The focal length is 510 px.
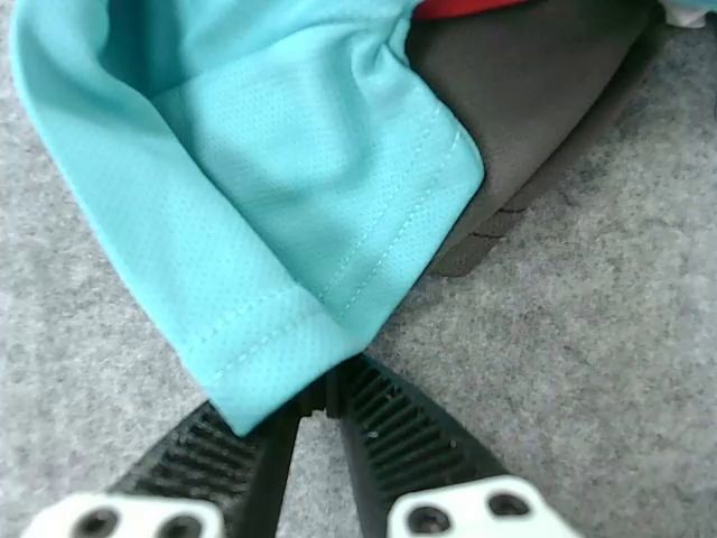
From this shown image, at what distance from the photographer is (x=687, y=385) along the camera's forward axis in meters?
0.132

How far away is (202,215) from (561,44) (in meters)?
0.088

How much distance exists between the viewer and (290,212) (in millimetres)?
121

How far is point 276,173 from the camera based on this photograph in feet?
0.393

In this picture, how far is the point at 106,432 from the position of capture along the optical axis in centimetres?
13.6

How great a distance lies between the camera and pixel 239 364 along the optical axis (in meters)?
0.100

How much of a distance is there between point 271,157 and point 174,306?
42 millimetres

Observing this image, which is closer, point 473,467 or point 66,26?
point 473,467

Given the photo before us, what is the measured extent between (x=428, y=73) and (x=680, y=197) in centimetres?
7.7

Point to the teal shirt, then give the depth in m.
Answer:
[259,168], 0.120 m

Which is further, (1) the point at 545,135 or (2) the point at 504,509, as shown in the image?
(1) the point at 545,135

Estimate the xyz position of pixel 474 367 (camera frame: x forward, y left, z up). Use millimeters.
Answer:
(135, -34, -27)

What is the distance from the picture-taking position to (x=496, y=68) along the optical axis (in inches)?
4.60

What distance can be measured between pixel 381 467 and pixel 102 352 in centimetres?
8.9

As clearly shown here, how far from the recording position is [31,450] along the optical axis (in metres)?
0.136

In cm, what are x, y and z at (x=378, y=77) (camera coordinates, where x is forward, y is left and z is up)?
(11.8, -0.8, 4.3)

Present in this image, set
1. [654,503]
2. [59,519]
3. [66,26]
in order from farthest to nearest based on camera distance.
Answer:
[654,503] > [66,26] > [59,519]

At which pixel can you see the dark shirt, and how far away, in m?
(538, 101), 0.115 m

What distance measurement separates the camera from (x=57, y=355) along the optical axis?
0.139 m
